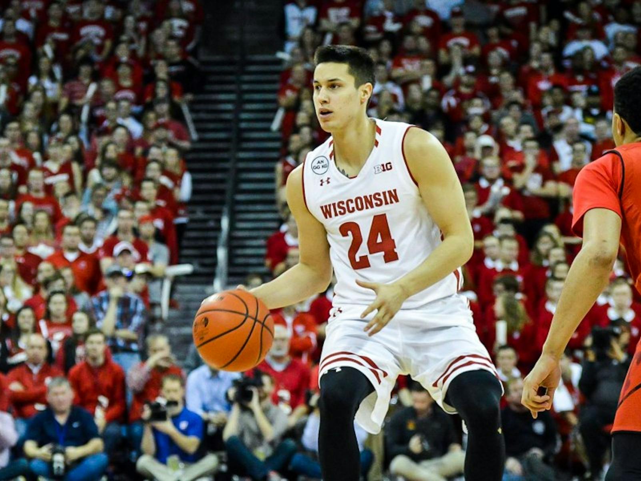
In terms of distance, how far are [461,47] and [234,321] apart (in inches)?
435

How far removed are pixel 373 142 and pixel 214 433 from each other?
18.8ft

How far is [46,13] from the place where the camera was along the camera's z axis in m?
18.2

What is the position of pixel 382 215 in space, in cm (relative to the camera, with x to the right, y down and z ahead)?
(30, -12, 541)

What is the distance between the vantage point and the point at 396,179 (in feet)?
17.7

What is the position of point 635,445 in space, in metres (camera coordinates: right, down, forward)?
(1.14, 0.74, 4.05)

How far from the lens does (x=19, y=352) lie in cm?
1128

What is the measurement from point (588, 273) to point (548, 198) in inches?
349

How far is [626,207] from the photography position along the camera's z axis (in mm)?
4308

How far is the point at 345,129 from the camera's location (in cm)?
552

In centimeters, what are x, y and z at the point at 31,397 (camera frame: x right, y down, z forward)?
(-276, 150, 1084)

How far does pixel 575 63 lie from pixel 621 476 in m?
12.0

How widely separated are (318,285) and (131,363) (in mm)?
5949

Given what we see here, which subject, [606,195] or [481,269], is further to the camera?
[481,269]

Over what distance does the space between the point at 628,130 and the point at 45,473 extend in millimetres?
7334

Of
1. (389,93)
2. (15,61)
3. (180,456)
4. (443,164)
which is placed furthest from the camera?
(15,61)

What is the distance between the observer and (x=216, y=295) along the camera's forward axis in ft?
18.3

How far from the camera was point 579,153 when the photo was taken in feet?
42.4

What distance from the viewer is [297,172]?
572 centimetres

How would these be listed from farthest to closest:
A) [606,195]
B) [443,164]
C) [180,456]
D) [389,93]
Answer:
[389,93] > [180,456] > [443,164] > [606,195]

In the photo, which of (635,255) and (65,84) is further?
(65,84)

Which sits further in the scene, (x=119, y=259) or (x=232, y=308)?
(x=119, y=259)

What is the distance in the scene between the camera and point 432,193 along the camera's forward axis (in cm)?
534
